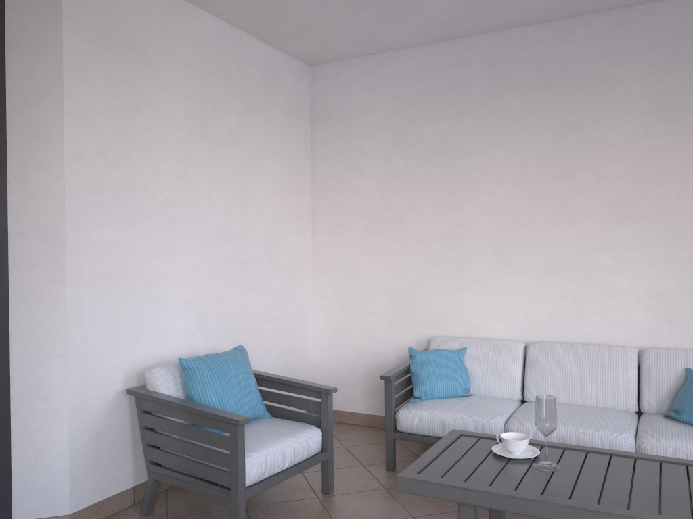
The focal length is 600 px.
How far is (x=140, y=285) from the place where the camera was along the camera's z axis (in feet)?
10.9

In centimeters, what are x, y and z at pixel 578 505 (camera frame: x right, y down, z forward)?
(79, 84, 205)

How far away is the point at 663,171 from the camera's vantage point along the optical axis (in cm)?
373

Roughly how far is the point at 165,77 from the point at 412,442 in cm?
293

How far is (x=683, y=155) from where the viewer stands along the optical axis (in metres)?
3.67

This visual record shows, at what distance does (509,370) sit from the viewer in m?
3.91

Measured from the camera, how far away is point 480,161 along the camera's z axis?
426cm

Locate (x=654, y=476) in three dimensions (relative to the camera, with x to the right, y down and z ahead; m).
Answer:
(1.19, 0.84, 2.32)

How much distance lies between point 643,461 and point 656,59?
252 cm

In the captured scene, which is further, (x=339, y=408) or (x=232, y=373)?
(x=339, y=408)

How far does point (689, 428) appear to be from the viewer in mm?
3135

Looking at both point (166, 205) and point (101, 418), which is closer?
point (101, 418)

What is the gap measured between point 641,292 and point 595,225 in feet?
1.67

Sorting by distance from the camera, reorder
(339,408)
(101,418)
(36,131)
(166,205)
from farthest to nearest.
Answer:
(339,408) → (166,205) → (101,418) → (36,131)

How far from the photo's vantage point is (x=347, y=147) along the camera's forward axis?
4762mm

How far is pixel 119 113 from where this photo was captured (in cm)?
319

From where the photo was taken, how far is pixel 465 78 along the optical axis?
4308 mm

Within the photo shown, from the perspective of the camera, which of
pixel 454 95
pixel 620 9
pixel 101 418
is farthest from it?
pixel 454 95

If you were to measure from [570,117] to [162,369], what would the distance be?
300 cm

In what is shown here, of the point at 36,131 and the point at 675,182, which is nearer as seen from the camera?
the point at 36,131

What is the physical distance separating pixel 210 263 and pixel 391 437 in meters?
1.58

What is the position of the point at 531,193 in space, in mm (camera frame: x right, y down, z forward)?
(1264, -451, 4098)

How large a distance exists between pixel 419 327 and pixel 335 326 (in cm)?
72
